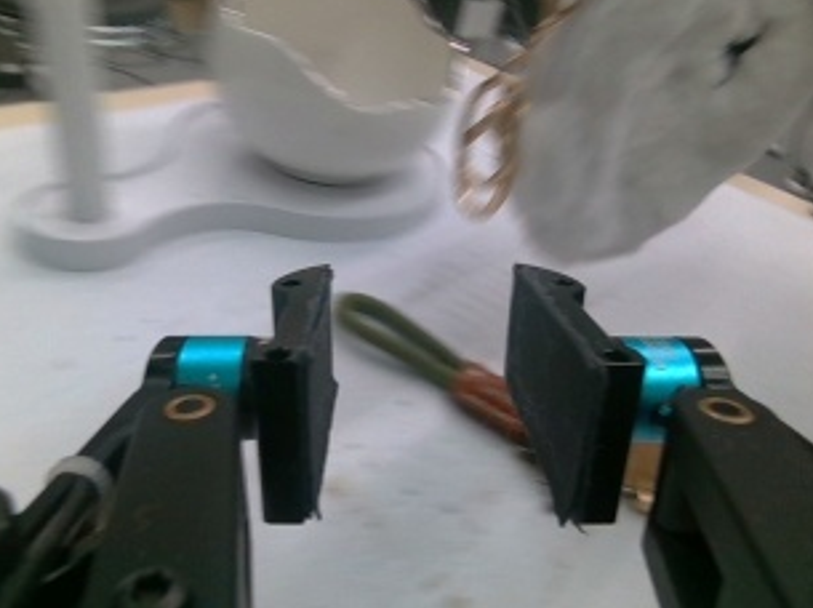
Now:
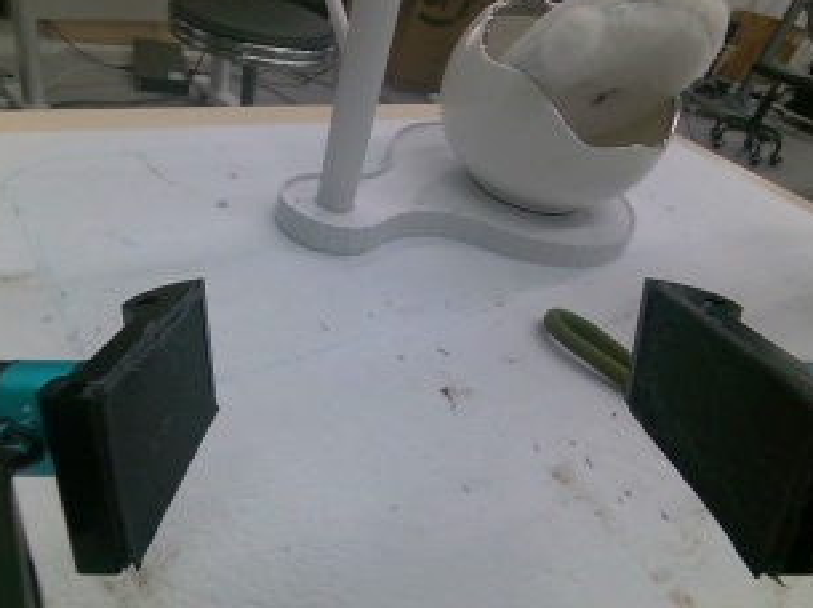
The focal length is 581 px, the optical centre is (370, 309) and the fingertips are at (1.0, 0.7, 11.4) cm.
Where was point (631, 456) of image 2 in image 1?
[418, 449]
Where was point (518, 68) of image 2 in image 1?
[271, 33]
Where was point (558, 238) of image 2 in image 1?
[354, 212]
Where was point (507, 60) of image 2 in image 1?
[261, 26]
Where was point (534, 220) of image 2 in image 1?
[331, 195]
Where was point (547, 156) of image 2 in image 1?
[321, 126]
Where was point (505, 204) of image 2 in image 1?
[301, 181]
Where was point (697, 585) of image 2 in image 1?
[474, 582]
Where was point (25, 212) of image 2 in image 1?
out of view
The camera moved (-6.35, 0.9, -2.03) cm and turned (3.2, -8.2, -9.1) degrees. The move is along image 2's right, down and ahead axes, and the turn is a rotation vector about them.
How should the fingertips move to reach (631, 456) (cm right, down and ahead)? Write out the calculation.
In image 1: (418, 449)
Lens distortion: small
Corrected for the turn = (418, 449) rotated by (-3.2, 8.2, 9.1) degrees = (478, 500)
Shift in x = 478 - 631 = -153 px
Pixels from centre = 478 - 370 = 108 px
Depth = (focal length · move right - pixels from centre · move ahead) / shift = (581 · (-6.35) - 108 · (-2.03)) / (-153) = (-3689.35 - (-219.24)) / (-153) = -3470.11 / (-153) = 22.7 cm
Right of the camera = (x - centre x) · depth / focal length = (631 - 370) · 22.7 / 581 = 10.2 cm
Down from the camera = (y - centre y) · depth / focal length = (456 - 309) · 22.7 / 581 = 5.7 cm
From the fingertips = (right, down, depth) - fingertips = (10.2, 5.7, 22.7) - (1.0, 0.7, 11.4) = (9.2, 5.0, 11.3) cm
Would closing now pinch that exact spot? no
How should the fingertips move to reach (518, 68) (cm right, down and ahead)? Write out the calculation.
In image 1: (271, 33)
Lens distortion: small
Corrected for the turn = (271, 33) rotated by (-3.2, 8.2, 9.1) degrees = (397, 69)
Shift in x = 397 - 518 = -121 px
Pixels from centre = 397 - 370 = 27 px
Depth = (focal length · move right - pixels from centre · move ahead) / shift = (581 · (-6.35) - 27 · (-2.03)) / (-121) = (-3689.35 - (-54.81)) / (-121) = -3634.54 / (-121) = 30.0 cm
Right of the camera = (x - centre x) · depth / focal length = (518 - 370) · 30.0 / 581 = 7.6 cm
Down from the camera = (y - centre y) · depth / focal length = (68 - 309) · 30.0 / 581 = -12.4 cm
From the fingertips = (right, down, depth) - fingertips = (7.6, -12.4, 30.0) - (1.0, 0.7, 11.4) = (6.6, -13.1, 18.6) cm
Would closing now pinch that exact spot? no
